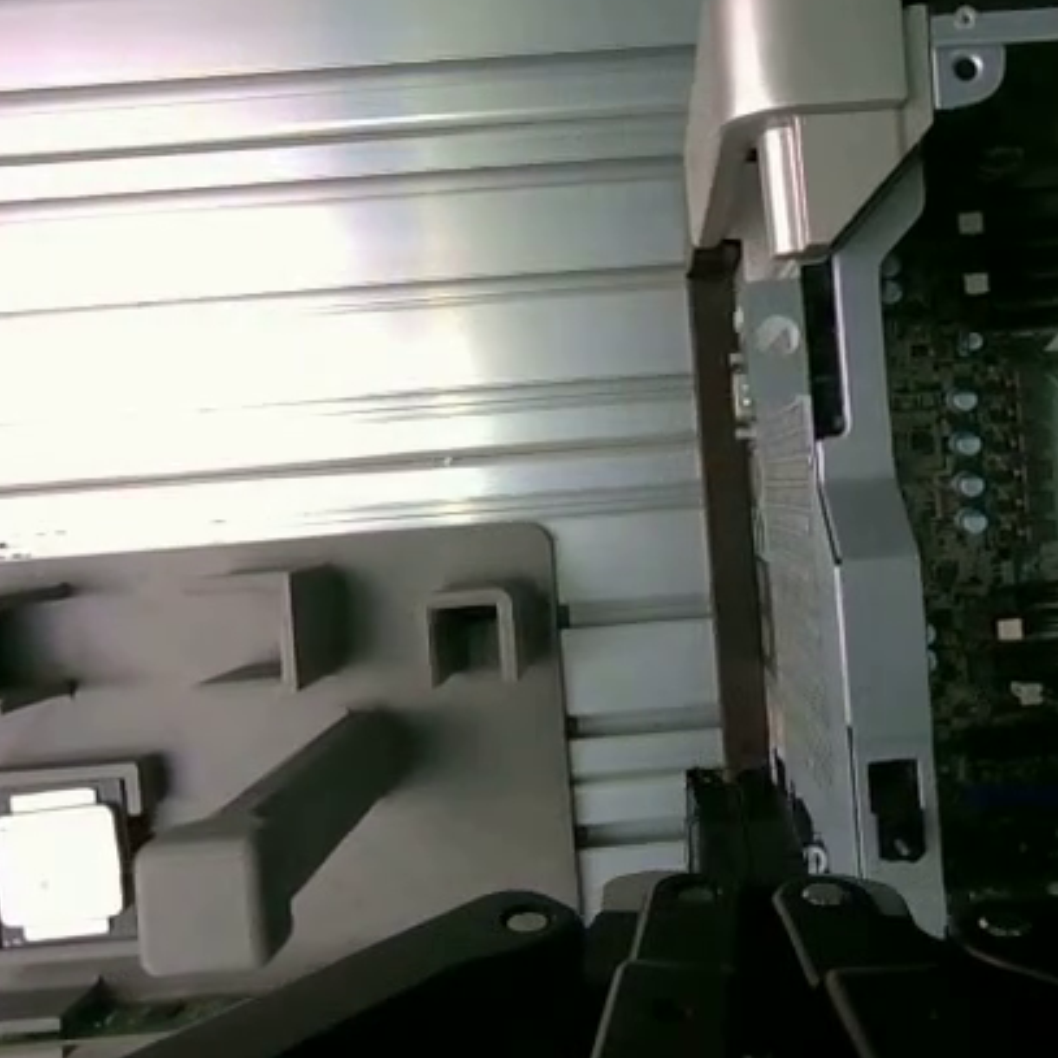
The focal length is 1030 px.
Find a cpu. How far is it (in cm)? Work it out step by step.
Pixel: (58, 866)
Edge pixels: (52, 810), (65, 939)
Size in the image = sqrt((65 - 52)^2 + (939 - 810)^2) = 130 px
True size ≈ 4.5 cm
Depth = focal length * true size / size in the image = 1030 * 4.5 / 130 = 35.7 cm
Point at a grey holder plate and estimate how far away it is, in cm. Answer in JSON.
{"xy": [500, 721], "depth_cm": 36.2}
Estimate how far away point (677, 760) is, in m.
0.366
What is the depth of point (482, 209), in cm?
36.7
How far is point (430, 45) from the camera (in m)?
0.368
